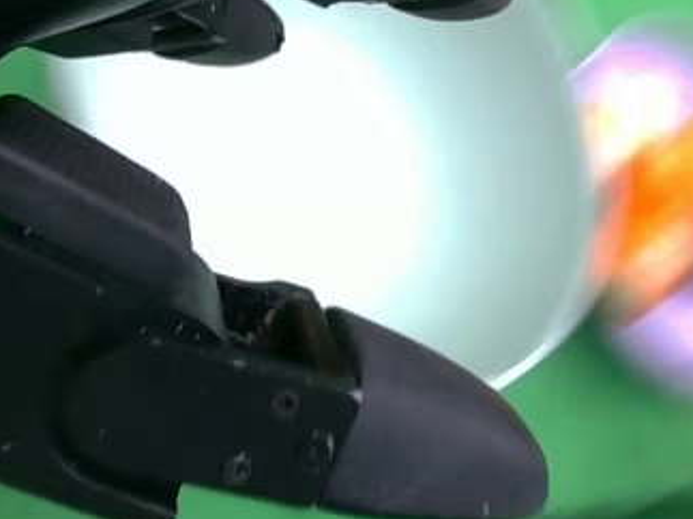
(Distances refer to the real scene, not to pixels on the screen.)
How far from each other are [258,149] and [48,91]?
8.1 centimetres

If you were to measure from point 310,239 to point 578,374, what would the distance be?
0.154 m

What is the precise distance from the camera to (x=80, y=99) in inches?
11.62

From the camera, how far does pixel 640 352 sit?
0.418 meters

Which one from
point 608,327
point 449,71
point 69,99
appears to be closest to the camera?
point 69,99

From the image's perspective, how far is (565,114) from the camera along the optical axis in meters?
0.328

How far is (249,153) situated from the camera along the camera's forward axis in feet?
1.065

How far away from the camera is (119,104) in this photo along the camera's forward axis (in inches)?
11.84

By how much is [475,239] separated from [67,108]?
0.526 ft

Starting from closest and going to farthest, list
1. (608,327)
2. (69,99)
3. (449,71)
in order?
1. (69,99)
2. (449,71)
3. (608,327)

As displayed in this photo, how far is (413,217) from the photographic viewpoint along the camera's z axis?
34.1cm

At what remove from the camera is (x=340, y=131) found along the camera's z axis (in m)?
0.343

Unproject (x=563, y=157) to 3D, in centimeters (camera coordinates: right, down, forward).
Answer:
(8.4, -4.0, 32.4)

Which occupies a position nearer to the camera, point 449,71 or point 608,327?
point 449,71

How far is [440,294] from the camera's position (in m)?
0.318

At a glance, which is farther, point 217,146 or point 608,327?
point 608,327

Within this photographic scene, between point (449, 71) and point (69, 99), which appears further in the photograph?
point (449, 71)

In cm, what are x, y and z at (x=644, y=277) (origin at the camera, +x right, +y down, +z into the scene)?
(13.7, 0.8, 38.6)

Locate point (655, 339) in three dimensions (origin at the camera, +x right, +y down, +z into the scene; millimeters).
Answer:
(145, 37, 398)

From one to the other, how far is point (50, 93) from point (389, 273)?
0.145m

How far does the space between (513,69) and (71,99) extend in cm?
17.3

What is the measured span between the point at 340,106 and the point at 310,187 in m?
0.039

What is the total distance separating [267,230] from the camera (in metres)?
0.320
